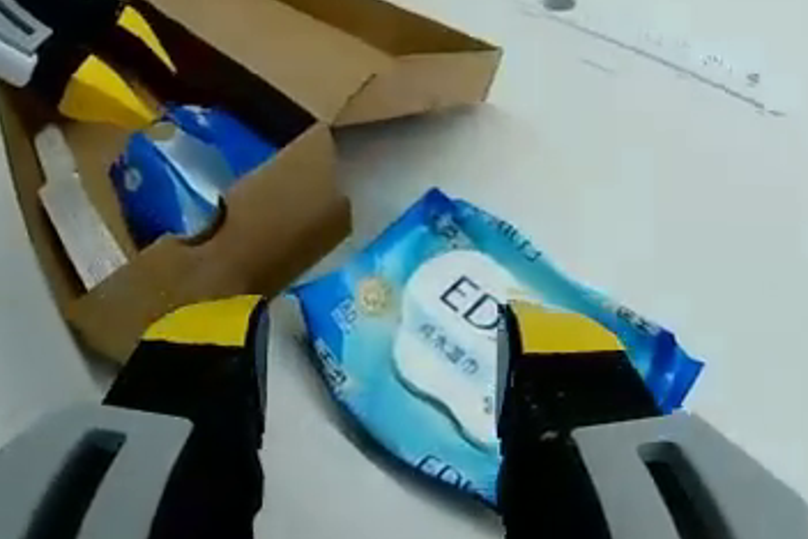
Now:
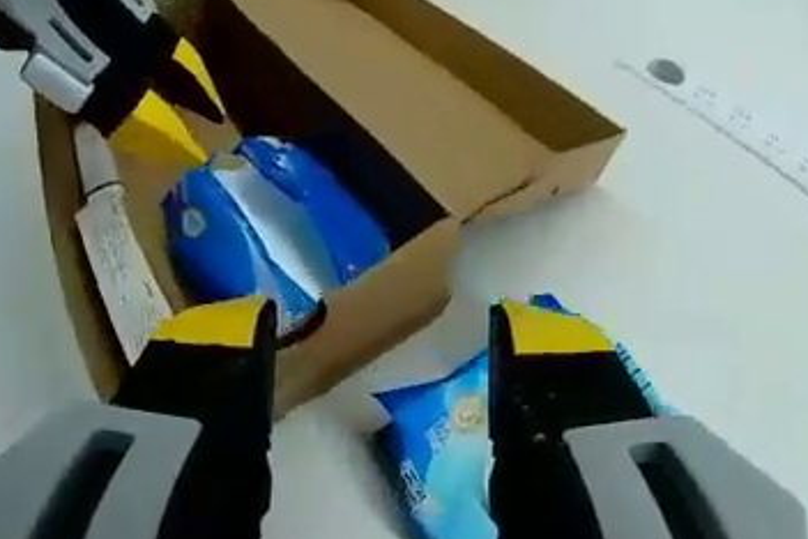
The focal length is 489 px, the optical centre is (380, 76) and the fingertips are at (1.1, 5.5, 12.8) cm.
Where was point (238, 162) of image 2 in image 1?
[166, 127]
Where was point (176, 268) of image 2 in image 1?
[127, 222]
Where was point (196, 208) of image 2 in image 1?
[135, 167]
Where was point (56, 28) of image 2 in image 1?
out of view
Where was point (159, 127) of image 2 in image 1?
[100, 87]
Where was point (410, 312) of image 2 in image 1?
[314, 219]
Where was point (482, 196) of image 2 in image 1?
[342, 100]
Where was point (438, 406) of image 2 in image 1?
[341, 287]
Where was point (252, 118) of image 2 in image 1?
[176, 92]
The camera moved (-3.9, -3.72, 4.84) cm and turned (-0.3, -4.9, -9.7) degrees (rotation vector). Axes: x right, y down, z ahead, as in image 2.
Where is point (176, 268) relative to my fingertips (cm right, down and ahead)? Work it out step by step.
Match in image 1: (127, 222)
Lens distortion: too large to triangulate
Depth ≈ 24.8 cm
Right of the camera ≈ -11.7 cm
Down from the camera ≈ 11.0 cm
Offset = (right, down, depth) − fingertips = (-11.7, 11.0, 24.8) − (1.1, 5.5, 12.8) = (-12.8, 5.5, 12.0) cm
Between the fingers? no
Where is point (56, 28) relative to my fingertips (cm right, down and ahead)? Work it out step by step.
Match in image 1: out of view, so can't triangulate
Depth ≈ 17.7 cm
Right of the camera ≈ -14.0 cm
Down from the camera ≈ -2.1 cm
Offset = (right, down, depth) − fingertips = (-14.0, -2.1, 17.7) − (1.1, 5.5, 12.8) = (-15.1, -7.6, 4.9) cm
Between the fingers? no
